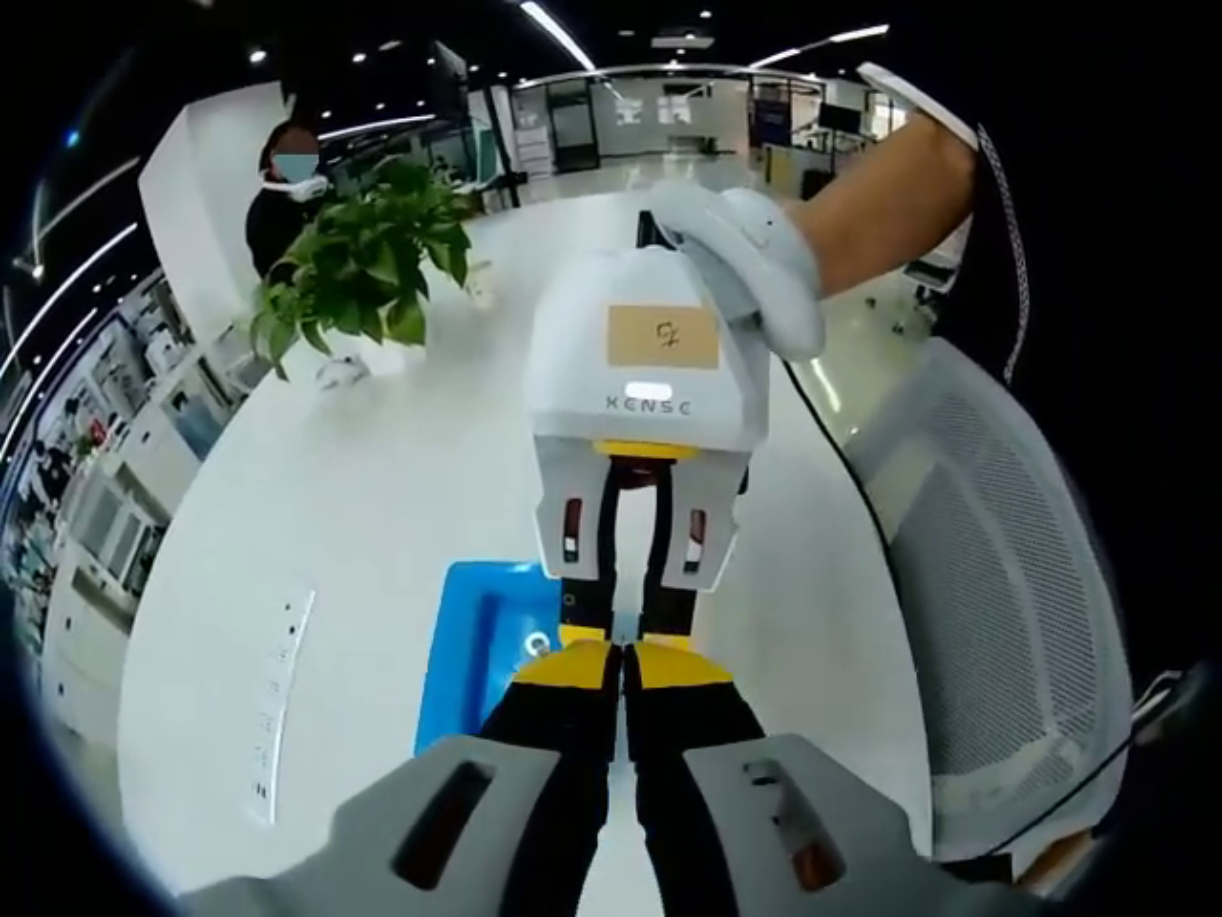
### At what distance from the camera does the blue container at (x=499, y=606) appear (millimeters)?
approximately 313 mm

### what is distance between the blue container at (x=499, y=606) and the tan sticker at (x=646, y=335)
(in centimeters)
approximately 29.0 cm

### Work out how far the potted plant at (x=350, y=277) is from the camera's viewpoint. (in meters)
approximately 0.408 m

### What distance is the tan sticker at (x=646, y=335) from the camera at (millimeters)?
approximately 89 mm

